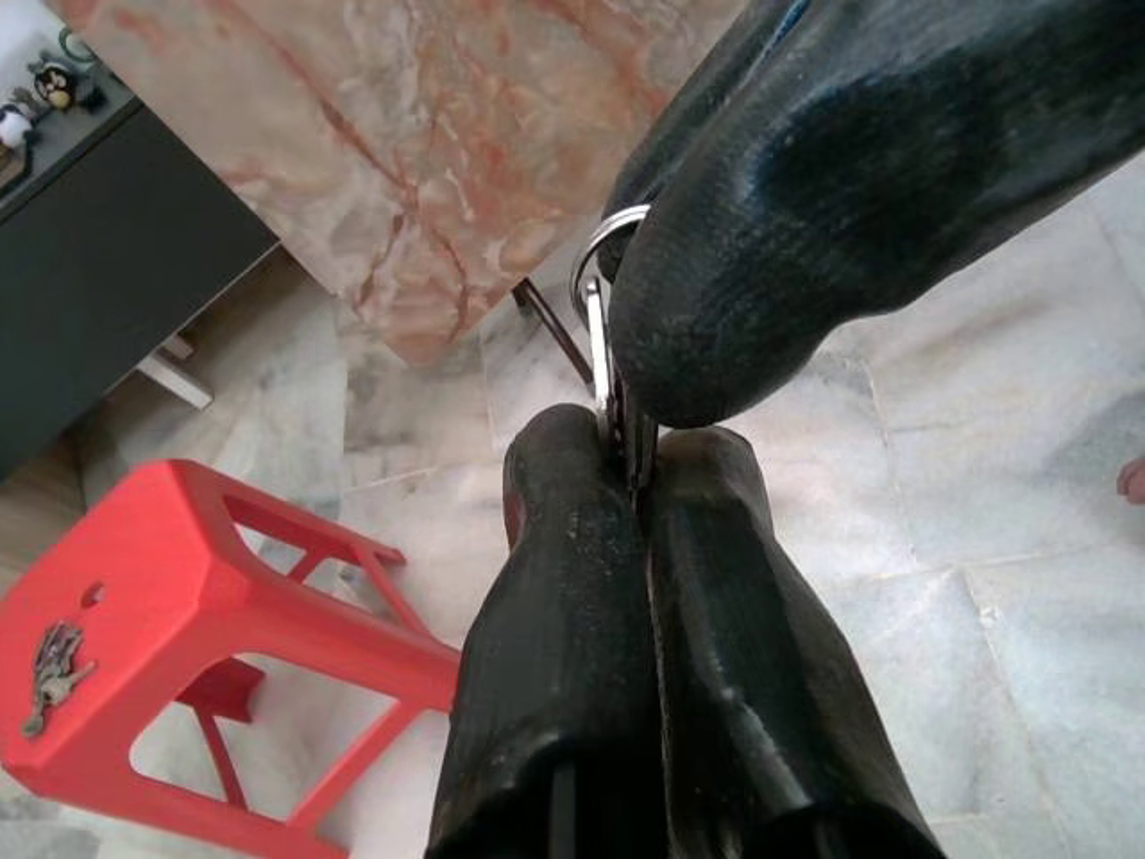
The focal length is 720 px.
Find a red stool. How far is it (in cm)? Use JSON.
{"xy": [156, 577], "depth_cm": 69.1}
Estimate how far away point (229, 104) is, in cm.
73.2
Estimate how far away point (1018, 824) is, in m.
0.664
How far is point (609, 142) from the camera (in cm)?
99.0
